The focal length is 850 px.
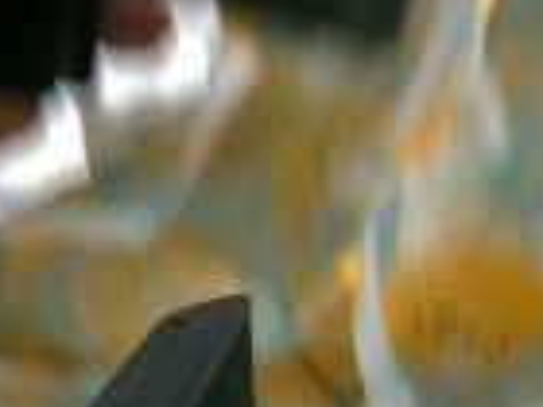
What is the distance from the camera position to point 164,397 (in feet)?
0.259

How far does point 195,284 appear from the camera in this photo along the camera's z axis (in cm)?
21.5

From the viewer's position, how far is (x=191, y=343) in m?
0.091

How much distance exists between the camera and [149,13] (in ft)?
0.633

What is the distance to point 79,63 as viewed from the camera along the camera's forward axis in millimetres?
180
